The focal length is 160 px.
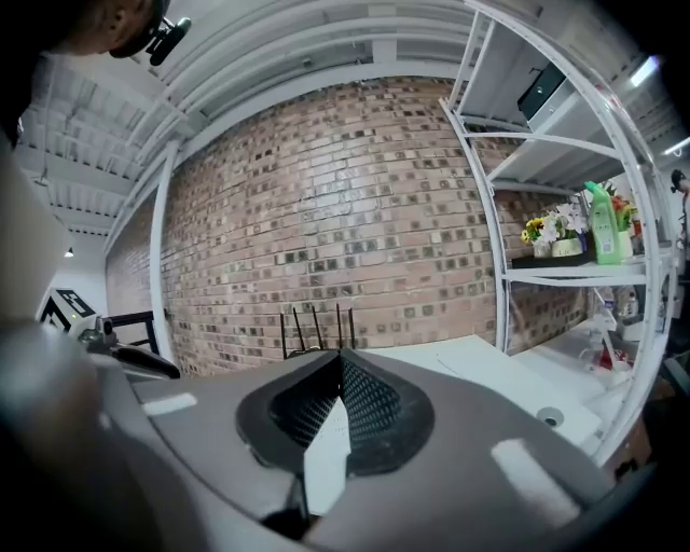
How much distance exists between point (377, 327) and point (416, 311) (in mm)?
176

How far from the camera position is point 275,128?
2.559ft

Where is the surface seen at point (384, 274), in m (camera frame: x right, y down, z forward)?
(0.170, 0.014, 0.661)

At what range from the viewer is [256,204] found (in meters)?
0.79

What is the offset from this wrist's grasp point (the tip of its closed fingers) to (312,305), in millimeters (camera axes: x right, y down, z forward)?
(-133, 104, 611)

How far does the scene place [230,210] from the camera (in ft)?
2.71

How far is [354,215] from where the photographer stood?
688mm

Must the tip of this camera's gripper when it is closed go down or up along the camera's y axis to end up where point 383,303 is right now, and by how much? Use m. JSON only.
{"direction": "down", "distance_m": 0.083}

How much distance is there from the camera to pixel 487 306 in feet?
1.86

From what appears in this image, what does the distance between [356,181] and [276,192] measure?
0.41 meters

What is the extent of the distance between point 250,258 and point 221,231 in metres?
0.31

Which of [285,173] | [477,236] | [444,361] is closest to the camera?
[444,361]

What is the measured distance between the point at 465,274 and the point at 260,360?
1095mm

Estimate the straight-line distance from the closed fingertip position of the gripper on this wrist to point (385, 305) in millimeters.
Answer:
588

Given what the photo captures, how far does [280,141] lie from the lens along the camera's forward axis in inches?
30.25

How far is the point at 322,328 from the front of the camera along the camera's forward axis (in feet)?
2.32

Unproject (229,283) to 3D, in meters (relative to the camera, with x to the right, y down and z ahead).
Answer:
(-0.650, 0.069, 0.817)

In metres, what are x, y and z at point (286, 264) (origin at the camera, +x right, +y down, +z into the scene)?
(-0.269, -0.030, 0.745)

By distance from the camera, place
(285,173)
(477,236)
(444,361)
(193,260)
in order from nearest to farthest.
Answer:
(444,361), (477,236), (285,173), (193,260)

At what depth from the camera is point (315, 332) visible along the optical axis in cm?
71.4

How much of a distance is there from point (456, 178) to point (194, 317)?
176.3 centimetres

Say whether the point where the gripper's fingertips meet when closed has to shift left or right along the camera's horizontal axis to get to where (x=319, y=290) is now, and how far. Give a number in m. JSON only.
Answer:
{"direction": "left", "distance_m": 0.098}

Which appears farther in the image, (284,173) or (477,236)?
(284,173)

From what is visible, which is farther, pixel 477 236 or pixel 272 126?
pixel 272 126

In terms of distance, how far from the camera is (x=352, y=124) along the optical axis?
2.264 ft

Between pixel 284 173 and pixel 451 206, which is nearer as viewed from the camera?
pixel 451 206

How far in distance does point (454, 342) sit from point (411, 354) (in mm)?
200
